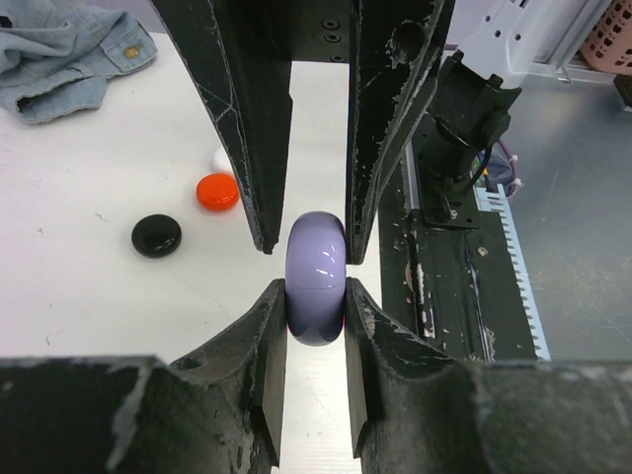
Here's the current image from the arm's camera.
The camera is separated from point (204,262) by 40 centimeters.
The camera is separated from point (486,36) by 36 centimeters.
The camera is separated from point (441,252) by 44 centimeters.
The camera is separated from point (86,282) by 37 centimeters.
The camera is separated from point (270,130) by 13 centimeters.
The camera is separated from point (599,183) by 53 centimeters.
